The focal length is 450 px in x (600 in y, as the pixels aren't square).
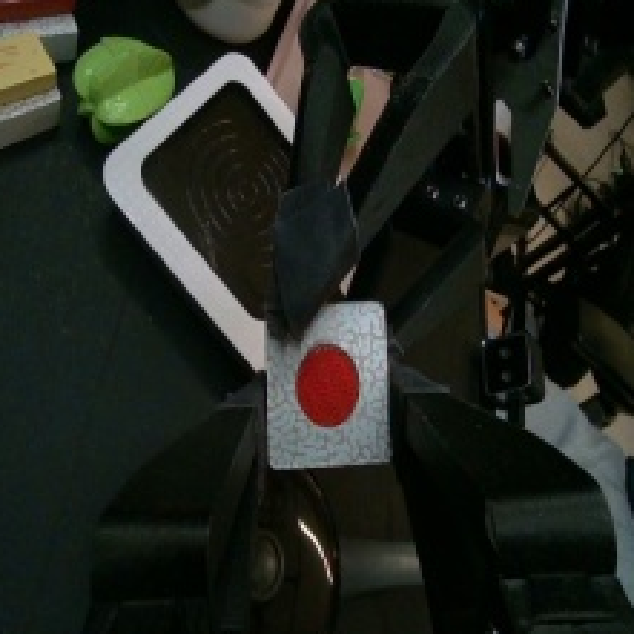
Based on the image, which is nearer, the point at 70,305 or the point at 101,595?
the point at 101,595

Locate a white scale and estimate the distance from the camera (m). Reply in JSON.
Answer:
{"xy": [216, 179], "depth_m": 0.303}

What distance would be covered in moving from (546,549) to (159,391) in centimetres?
24.3

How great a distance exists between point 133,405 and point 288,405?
17.4 cm

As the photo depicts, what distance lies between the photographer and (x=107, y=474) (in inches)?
9.74

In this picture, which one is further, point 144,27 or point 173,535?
point 144,27

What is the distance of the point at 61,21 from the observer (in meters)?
0.293

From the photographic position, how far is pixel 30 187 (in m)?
0.269

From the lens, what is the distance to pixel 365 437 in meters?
0.126

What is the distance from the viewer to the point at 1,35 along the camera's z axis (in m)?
0.272

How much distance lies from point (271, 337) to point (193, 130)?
0.216 metres

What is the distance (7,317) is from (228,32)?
0.234 meters

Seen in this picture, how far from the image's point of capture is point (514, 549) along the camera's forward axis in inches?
2.79

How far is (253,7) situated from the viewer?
0.352 m

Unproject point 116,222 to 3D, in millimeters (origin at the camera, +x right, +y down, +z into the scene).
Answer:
(-132, -47, 291)

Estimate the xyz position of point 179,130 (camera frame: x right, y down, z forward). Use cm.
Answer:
(-9.2, -9.4, 29.7)

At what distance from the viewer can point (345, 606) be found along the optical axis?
298 mm
